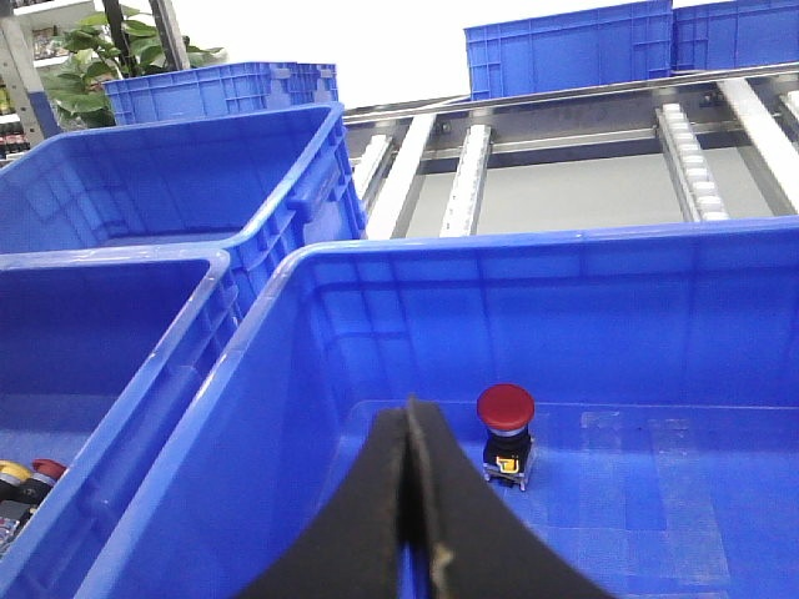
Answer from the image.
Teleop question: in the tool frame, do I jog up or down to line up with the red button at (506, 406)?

You'd move down.

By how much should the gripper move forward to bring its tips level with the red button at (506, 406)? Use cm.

I'd say 25.1 cm.

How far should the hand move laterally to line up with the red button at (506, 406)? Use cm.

7.0 cm to the right, roughly.

